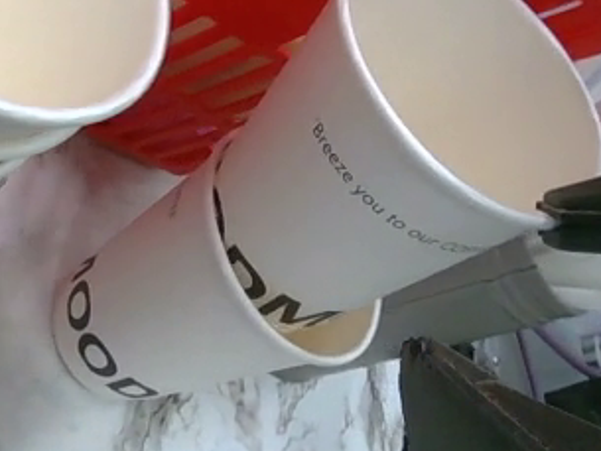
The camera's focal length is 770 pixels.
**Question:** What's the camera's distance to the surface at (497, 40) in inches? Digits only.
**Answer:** 9.1

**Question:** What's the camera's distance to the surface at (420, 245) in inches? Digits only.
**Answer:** 7.6

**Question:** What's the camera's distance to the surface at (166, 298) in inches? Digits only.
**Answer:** 10.0

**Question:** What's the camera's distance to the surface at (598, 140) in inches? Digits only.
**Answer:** 8.2

